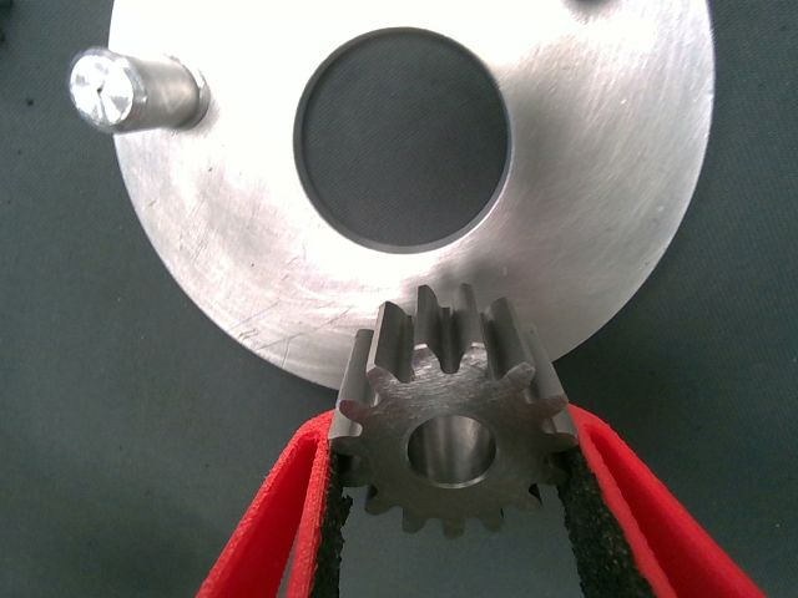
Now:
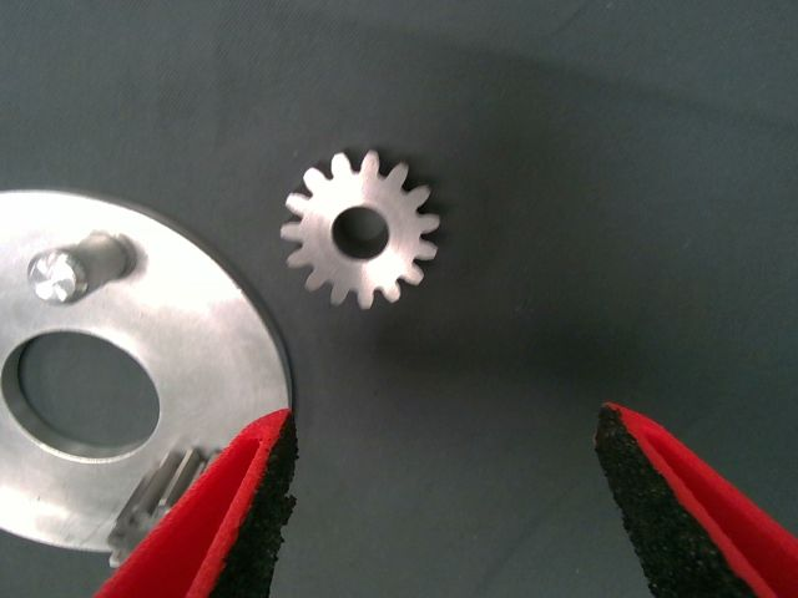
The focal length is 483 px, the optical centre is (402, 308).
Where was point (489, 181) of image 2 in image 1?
out of view
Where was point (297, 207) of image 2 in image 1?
out of view
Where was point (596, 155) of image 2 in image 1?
out of view
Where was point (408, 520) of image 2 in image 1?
[736, 430]
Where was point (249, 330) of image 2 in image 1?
[701, 76]
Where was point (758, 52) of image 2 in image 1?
out of view
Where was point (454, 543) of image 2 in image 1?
[776, 475]
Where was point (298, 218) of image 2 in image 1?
out of view
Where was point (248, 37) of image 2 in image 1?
out of view
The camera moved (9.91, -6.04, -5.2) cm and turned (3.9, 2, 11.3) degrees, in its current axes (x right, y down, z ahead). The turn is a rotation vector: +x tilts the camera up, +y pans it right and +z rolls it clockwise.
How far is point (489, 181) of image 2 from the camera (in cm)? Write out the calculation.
Match in image 1: out of view, so can't triangulate
Depth ~ 14.9 cm
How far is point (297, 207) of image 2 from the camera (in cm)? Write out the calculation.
Match in image 1: out of view, so can't triangulate
Depth ~ 12.7 cm
